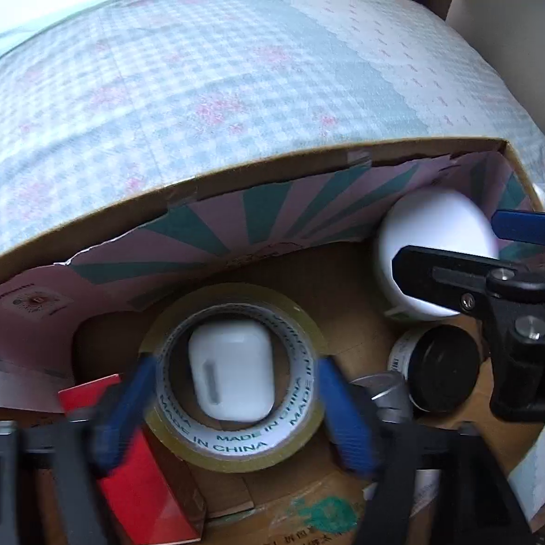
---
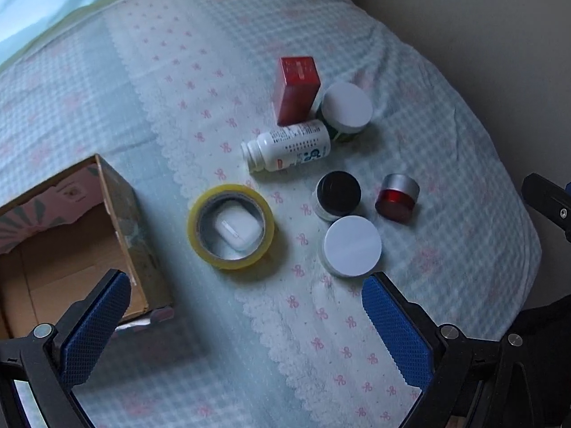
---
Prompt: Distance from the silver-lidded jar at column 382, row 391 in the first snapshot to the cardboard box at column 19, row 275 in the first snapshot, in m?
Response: The distance is about 0.171 m.

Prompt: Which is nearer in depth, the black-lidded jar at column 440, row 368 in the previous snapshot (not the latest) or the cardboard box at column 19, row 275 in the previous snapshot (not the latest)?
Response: The closer one is the cardboard box.

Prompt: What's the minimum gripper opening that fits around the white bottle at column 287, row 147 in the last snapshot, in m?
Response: Maybe 0.048 m.

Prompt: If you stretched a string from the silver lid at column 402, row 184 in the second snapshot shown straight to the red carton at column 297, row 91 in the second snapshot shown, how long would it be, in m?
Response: About 0.172 m.

